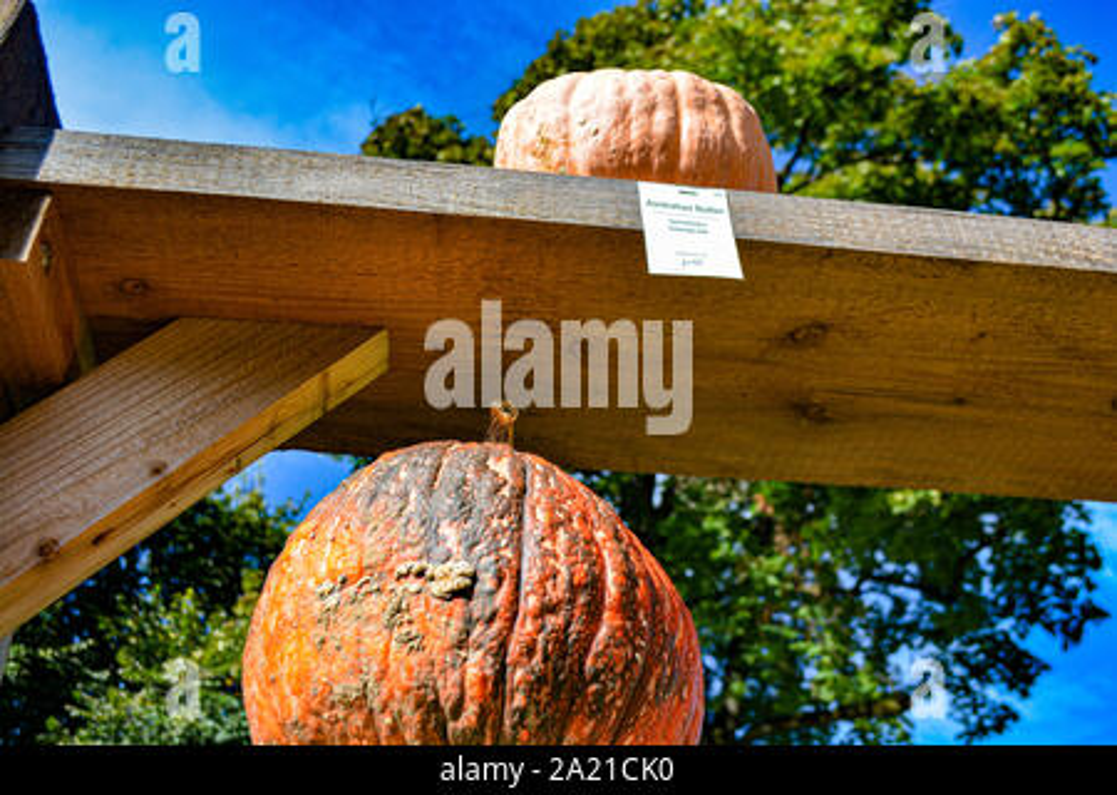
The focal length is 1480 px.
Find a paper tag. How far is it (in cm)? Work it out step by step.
Position in the image: (688, 232)
Opposite edges: (639, 185), (743, 277)
Size in the image = sqrt((743 - 639)**2 + (277 - 185)**2) = 139 px
Real size ~ 11.6 cm
Depth = focal length * real size / size in the image = 1480 * 11.6 / 139 = 123.5 cm
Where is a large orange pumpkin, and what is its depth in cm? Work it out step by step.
Position in the image: (467, 612)
Opposite edges: (259, 602), (691, 627)
Size in the image = sqrt((691 - 259)**2 + (627 - 602)**2) = 433 px
Real size ~ 32.6 cm
Depth = focal length * real size / size in the image = 1480 * 32.6 / 433 = 111.4 cm
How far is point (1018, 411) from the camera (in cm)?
143.7
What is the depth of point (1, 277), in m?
1.158
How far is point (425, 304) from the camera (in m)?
1.308
